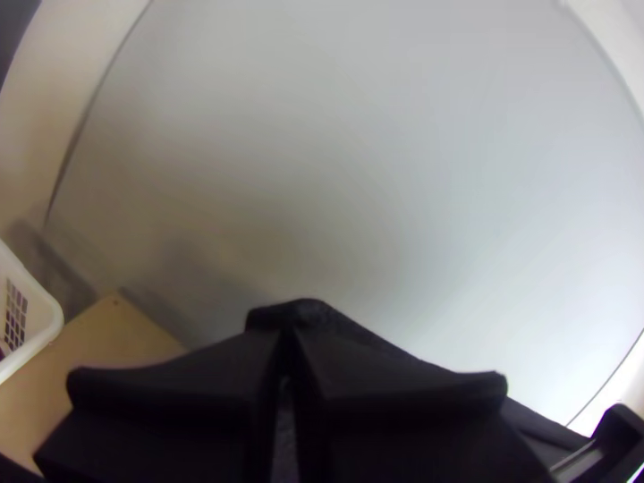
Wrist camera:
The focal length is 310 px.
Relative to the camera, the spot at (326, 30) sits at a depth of 50cm.
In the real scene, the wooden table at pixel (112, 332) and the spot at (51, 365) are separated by 15cm, point to point.
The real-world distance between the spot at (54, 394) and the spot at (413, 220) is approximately 68cm.
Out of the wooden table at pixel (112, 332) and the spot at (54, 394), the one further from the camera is the wooden table at pixel (112, 332).
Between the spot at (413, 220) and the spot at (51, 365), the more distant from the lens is the spot at (413, 220).
